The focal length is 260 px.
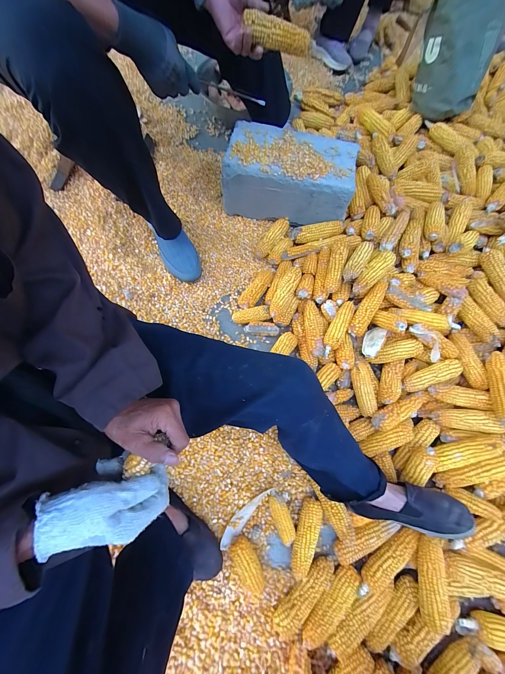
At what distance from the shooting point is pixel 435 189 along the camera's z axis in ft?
2.957

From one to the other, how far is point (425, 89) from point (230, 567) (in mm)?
1691

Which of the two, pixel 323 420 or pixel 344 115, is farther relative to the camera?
pixel 344 115

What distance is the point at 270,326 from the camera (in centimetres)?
76.1

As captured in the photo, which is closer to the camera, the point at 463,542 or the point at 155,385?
the point at 155,385

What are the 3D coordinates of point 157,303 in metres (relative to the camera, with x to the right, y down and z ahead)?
(-0.285, -0.100, 0.789)

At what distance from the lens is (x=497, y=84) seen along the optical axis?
1.268m

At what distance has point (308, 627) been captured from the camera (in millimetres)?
537

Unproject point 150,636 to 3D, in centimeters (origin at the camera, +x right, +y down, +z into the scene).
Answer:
(-14.1, 41.4, 36.4)

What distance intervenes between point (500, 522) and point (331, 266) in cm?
71.7

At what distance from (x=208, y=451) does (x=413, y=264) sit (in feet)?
2.551

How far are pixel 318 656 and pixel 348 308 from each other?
77.9cm

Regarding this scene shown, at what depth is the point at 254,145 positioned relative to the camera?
2.537 feet

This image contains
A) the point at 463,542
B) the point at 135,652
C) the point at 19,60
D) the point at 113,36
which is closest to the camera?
the point at 135,652

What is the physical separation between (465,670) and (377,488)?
0.396 m

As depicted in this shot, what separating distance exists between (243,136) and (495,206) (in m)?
0.894

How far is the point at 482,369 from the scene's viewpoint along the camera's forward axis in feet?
2.298

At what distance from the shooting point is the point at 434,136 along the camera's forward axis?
102.6cm

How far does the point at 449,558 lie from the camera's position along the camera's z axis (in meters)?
0.575

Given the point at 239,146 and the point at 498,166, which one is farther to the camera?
the point at 498,166

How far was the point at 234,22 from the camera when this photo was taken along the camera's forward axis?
657mm

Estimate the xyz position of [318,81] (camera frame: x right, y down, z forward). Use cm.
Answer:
(36.0, -139.9, 144.0)

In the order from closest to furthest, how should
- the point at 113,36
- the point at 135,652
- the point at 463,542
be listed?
the point at 135,652, the point at 113,36, the point at 463,542
